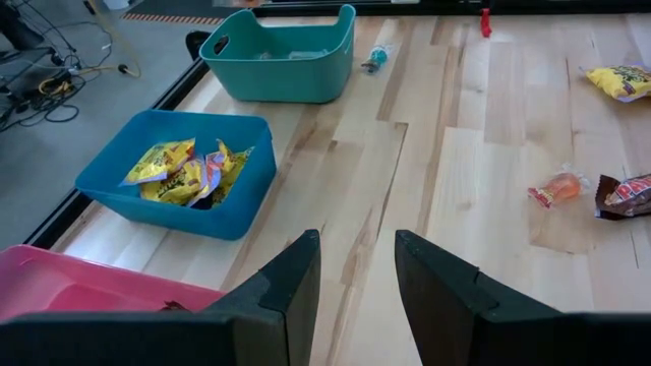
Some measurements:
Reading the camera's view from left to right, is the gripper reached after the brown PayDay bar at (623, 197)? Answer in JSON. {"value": "no"}
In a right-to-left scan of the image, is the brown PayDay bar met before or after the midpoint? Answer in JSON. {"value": "before"}
